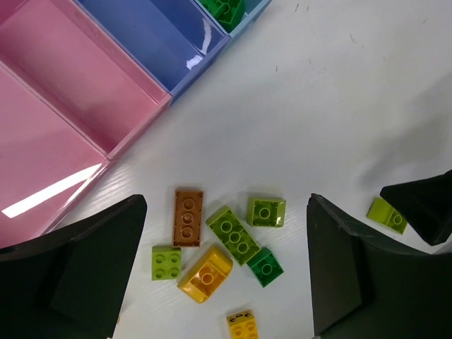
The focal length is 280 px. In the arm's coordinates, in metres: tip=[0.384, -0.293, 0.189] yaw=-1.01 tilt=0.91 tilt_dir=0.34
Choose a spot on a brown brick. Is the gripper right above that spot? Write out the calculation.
Brown brick: at (188, 200)
Spot straight below the gripper: (181, 185)
Gap right in the image ≈ 0.007 m
Gap up in the image ≈ -0.016 m
Image right, in the arm's axes = (cos(yaw), sin(yaw)) = (cos(-1.01), sin(-1.01)) = (0.532, -0.847)
Image up, in the arm's axes = (-sin(yaw), cos(yaw)) = (0.847, 0.532)
Move = gap right × image right + gap up × image up = 0.007 × (0.532, -0.847) + (-0.016) × (0.847, 0.532) = (-0.010, -0.014) m
Goal = tip + move = (0.384, -0.293) + (-0.010, -0.014) = (0.374, -0.307) m
Distance to move = √((-0.010)² + (-0.014)²) = 0.017 m
Lined up (within 0.02 m)? 0.017 < 0.02, so yes
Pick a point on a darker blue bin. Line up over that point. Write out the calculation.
Darker blue bin: at (170, 37)
Spot straight below the gripper: (181, 185)
Gap right in the image ≈ -0.013 m
Gap up in the image ≈ 0.163 m
Image right, in the arm's axes = (cos(yaw), sin(yaw)) = (cos(-1.01), sin(-1.01)) = (0.532, -0.847)
Image up, in the arm's axes = (-sin(yaw), cos(yaw)) = (0.847, 0.532)
Move = gap right × image right + gap up × image up = -0.013 × (0.532, -0.847) + 0.163 × (0.847, 0.532) = (0.131, 0.098) m
Goal = tip + move = (0.384, -0.293) + (0.131, 0.098) = (0.515, -0.195) m
Distance to move = √(0.131² + 0.098²) = 0.164 m
Already lined up (within 0.02 m)? 0.164 ≥ 0.02, so no
